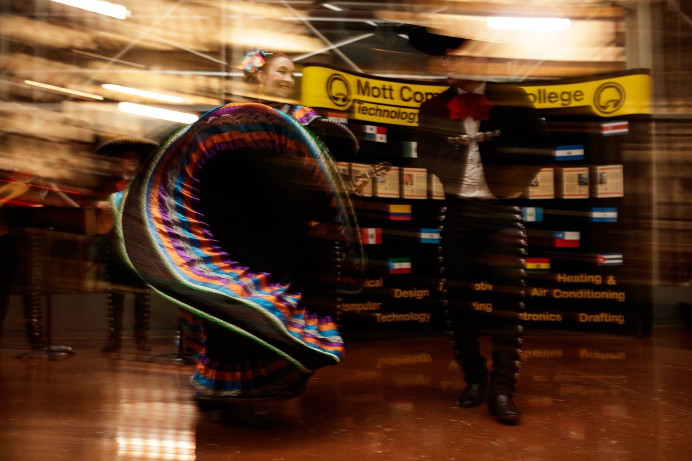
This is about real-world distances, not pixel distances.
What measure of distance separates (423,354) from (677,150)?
10.7 ft

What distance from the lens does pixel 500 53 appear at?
8.67 feet

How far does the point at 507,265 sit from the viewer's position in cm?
262

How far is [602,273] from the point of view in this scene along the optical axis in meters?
4.74

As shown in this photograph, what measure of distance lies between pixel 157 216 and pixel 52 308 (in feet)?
10.2

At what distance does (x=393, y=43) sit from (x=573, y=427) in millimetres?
3340

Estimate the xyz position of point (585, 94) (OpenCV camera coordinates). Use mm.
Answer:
(1693, -965, 4688)

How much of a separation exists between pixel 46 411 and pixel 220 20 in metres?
3.53

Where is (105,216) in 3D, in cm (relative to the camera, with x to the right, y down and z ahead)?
(-143, -8, 393)

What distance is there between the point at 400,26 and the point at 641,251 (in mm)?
2605

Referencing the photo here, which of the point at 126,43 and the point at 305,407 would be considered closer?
the point at 305,407

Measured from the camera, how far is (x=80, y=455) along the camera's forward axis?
2023 millimetres

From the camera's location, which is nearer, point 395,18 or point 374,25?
point 395,18

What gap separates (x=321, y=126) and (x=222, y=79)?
251 centimetres

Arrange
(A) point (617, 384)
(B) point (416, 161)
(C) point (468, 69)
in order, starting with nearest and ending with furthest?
1. (C) point (468, 69)
2. (A) point (617, 384)
3. (B) point (416, 161)

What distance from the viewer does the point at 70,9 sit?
201 inches

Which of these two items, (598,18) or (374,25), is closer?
(598,18)

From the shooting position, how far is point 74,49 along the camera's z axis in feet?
16.2

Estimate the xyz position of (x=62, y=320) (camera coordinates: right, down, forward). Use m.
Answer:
(-2.09, 0.66, 4.88)

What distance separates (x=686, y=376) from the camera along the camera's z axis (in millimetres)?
3326

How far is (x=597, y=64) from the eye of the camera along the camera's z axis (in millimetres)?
4684

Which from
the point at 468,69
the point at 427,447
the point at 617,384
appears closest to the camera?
the point at 427,447

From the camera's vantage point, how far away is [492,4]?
95.3 inches
